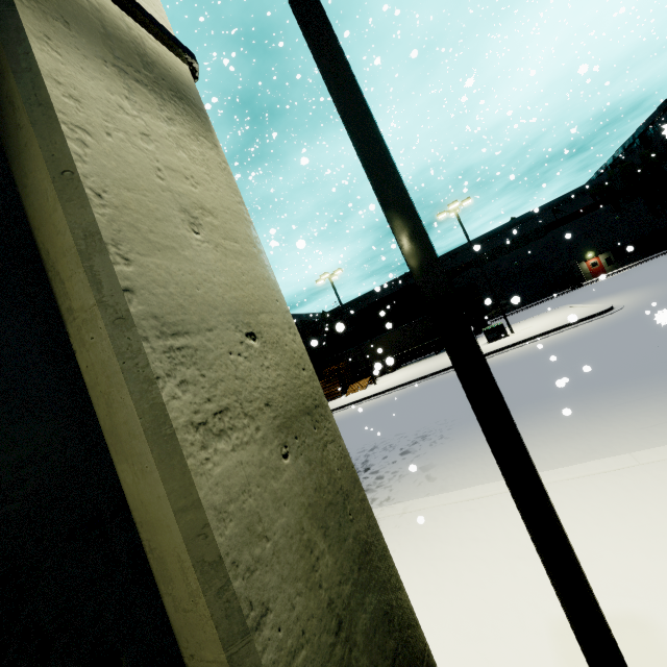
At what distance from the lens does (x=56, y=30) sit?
3.73ft

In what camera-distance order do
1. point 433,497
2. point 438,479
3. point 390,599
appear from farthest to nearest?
point 438,479, point 433,497, point 390,599

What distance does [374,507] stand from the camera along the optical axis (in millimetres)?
7281

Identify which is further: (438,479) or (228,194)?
(438,479)

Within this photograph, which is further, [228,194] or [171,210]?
[228,194]

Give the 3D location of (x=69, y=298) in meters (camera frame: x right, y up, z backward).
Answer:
(-0.77, 0.10, -0.97)

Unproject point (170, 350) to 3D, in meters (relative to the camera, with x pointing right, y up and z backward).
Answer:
(-0.50, -0.05, -1.01)

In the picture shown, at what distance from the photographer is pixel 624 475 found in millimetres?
4559

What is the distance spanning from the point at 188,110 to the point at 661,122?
205ft

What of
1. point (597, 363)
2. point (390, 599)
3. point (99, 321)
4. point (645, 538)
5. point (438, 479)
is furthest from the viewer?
point (597, 363)

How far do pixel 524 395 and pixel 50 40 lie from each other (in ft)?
38.9

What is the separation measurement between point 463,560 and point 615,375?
7.65m

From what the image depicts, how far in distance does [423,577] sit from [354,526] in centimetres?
369

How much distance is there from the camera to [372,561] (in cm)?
150

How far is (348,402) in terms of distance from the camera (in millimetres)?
23172

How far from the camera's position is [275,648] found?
3.01ft

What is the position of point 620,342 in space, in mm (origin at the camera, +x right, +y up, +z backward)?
(10022, -309, -11641)

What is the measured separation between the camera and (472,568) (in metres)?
4.05

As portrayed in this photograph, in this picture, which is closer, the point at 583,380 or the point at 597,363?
the point at 583,380

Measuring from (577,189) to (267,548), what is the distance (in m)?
52.4

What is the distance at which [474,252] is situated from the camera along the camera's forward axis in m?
23.5

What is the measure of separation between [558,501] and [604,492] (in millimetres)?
571

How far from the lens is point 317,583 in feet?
3.79
